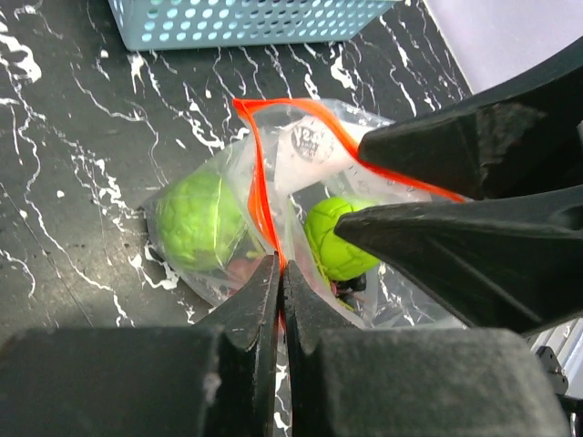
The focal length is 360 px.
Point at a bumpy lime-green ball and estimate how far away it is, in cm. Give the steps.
Location: (342, 261)
Edge pixels: (334, 198), (346, 280)
Apparent size = √((346 − 334)² + (280 − 198)²) = 83 px
Actual size ≈ 6.1 cm
Distance from the camera = focal length × actual size ÷ apparent size = 360 × 6.1 ÷ 83 = 26.5 cm
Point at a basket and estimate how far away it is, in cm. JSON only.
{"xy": [150, 25], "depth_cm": 27.8}
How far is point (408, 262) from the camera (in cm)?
13.8
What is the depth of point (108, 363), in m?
0.03
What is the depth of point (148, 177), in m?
0.29
